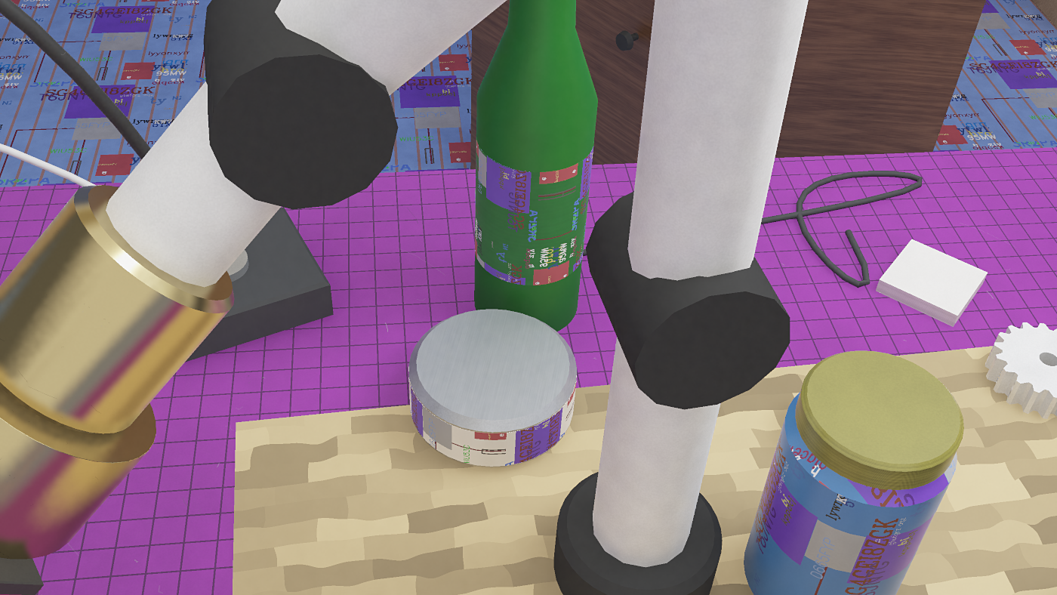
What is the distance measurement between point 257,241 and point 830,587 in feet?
1.186

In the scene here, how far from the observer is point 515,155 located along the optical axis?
54.4 centimetres

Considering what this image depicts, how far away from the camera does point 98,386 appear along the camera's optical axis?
1.166 ft

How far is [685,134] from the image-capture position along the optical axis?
33.1 cm

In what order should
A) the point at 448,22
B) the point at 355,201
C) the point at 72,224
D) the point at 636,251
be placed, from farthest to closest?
the point at 355,201
the point at 636,251
the point at 72,224
the point at 448,22

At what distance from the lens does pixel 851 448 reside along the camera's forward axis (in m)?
0.419

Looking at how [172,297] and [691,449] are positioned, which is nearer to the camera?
[172,297]

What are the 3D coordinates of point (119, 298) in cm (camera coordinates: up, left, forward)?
(0.0, 12.5, 34.4)

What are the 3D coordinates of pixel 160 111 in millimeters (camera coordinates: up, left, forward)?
(377, 747, 2273)

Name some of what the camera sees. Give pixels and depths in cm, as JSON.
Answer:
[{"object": "tile", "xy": [932, 282], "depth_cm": 66.2}, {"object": "can", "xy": [491, 387], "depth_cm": 55.0}]

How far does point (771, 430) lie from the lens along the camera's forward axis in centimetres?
58.4

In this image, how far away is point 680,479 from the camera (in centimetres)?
44.0

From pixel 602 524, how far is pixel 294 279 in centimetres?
23.6

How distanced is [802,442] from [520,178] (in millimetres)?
195

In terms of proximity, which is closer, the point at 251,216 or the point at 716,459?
the point at 251,216

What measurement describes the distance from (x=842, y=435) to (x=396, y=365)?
10.43 inches

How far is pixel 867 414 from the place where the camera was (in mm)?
432

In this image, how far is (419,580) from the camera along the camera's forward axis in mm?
510
